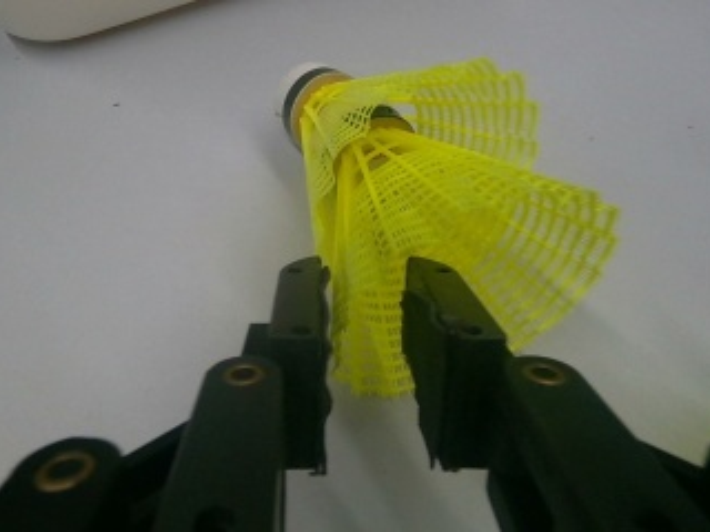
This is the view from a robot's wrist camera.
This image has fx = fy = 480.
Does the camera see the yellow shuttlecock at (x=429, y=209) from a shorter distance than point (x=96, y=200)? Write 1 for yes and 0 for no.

1

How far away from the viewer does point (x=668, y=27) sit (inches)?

8.4 in, roughly.

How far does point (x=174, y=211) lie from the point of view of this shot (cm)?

Estimated at 15.0 cm.

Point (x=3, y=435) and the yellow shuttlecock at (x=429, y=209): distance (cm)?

approx 11.6 cm

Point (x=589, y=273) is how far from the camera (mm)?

145 mm or so.

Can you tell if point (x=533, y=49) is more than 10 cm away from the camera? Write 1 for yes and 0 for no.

1

